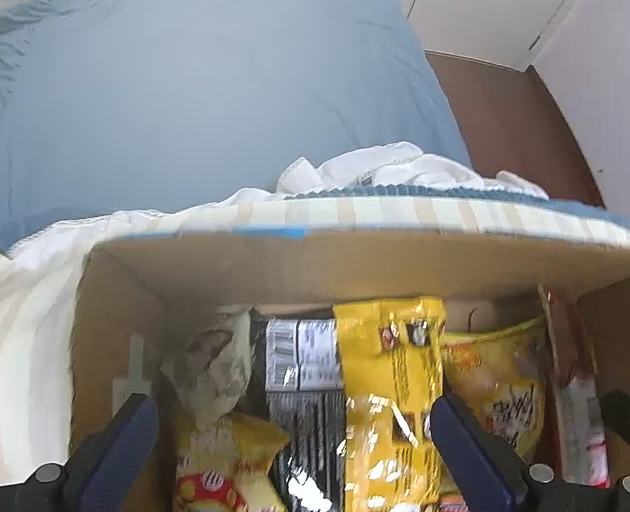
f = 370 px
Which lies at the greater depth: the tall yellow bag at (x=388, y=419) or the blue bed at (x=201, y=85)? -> Depth comparison of the tall yellow bag at (x=388, y=419) and the blue bed at (x=201, y=85): the farther is the blue bed.
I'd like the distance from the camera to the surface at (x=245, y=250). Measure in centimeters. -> The depth of the surface at (x=245, y=250) is 13.8cm.
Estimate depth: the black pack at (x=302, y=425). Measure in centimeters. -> Relative to the camera, the black pack at (x=302, y=425) sits at a depth of 17.2cm.
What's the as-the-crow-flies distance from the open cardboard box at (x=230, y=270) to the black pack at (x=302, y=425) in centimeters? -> The segment joining the open cardboard box at (x=230, y=270) and the black pack at (x=302, y=425) has a length of 8.7cm.
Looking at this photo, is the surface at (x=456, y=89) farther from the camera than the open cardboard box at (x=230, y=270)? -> Yep
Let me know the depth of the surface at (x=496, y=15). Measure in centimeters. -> The camera sees the surface at (x=496, y=15) at a depth of 134.9cm.
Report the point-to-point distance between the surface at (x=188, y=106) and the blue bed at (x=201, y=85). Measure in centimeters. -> In the real scene, the surface at (x=188, y=106) and the blue bed at (x=201, y=85) are separated by 6.6cm, point to point.
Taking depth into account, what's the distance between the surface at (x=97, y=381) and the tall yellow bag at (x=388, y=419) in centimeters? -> The straight-line distance between the surface at (x=97, y=381) and the tall yellow bag at (x=388, y=419) is 14.4cm.
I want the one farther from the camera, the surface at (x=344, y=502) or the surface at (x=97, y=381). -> Between the surface at (x=344, y=502) and the surface at (x=97, y=381), the object deeper in the scene is the surface at (x=344, y=502).
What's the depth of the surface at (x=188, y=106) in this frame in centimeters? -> The surface at (x=188, y=106) has a depth from the camera of 70.3cm.
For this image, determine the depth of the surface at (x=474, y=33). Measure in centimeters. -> The camera is separated from the surface at (x=474, y=33) by 147.2cm.
